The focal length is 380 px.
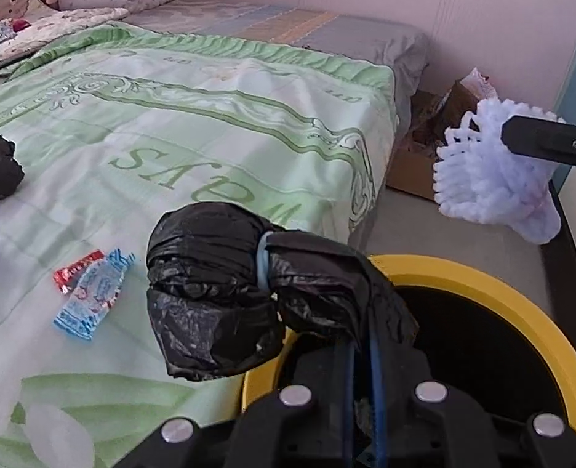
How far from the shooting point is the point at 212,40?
840 mm

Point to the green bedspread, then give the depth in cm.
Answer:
(184, 152), 41.7 cm

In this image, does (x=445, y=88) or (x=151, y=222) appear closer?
(x=151, y=222)

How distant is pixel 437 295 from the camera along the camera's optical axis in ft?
1.050

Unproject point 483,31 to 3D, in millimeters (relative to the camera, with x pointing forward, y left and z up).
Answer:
(1235, -764, 841)

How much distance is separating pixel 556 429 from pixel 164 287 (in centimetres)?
12.0

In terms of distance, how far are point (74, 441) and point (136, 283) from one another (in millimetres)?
129

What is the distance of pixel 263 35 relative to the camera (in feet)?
3.187

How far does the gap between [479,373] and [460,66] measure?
4.762ft

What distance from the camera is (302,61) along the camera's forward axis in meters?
0.724

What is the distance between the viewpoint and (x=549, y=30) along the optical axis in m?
1.097

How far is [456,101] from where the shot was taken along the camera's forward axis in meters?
1.214

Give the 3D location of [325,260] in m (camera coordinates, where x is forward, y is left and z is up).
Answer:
(0.121, -0.012, -0.009)

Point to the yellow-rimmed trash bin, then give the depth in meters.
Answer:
(554, 337), 0.264 meters

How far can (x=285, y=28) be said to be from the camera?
3.551ft

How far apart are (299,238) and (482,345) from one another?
0.922 feet

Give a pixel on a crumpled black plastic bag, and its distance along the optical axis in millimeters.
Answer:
(232, 289), 118 millimeters

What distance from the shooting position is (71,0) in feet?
4.021

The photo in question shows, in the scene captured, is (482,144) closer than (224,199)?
Yes

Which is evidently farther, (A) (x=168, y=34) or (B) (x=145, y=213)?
(A) (x=168, y=34)
